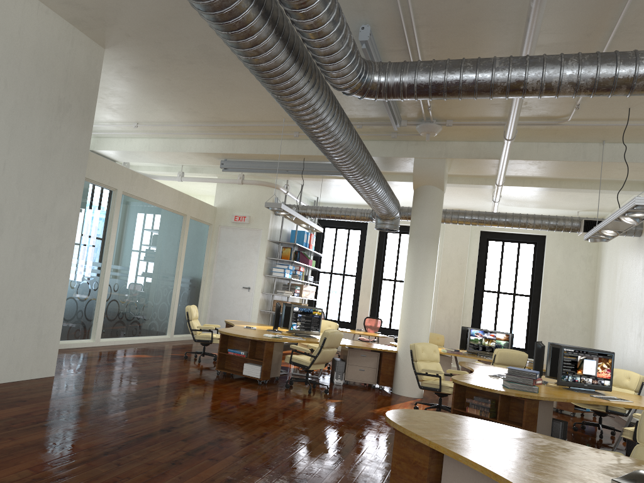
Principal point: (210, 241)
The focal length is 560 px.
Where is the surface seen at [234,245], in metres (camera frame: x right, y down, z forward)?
(0.62, 0.11, 14.57)

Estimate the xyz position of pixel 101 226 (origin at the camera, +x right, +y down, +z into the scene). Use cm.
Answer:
(-206, -28, 1055)

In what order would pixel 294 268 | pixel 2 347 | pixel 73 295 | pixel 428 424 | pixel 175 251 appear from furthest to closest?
pixel 294 268 → pixel 175 251 → pixel 73 295 → pixel 2 347 → pixel 428 424

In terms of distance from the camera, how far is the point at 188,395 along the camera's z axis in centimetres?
723

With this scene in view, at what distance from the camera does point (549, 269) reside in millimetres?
14670

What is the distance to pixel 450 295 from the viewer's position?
606 inches

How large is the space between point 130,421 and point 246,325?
19.1ft

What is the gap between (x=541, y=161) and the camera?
903cm

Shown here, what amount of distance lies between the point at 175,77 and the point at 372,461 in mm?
5830

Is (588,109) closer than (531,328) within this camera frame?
Yes

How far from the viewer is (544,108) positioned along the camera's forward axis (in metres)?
7.60

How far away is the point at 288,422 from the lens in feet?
21.2

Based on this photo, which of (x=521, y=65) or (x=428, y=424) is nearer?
(x=428, y=424)

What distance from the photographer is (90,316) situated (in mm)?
10486

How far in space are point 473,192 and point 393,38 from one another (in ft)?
26.8

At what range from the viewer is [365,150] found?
792 centimetres

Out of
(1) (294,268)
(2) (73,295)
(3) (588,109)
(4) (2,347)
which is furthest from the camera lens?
(1) (294,268)

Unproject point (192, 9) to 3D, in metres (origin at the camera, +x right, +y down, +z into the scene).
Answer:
(-0.20, -2.57, 6.16)

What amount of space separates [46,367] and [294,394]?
143 inches

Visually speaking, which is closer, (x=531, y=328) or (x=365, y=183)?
(x=365, y=183)

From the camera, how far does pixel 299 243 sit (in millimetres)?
15401

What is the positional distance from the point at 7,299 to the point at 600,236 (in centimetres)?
807

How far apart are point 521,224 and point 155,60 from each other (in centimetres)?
833
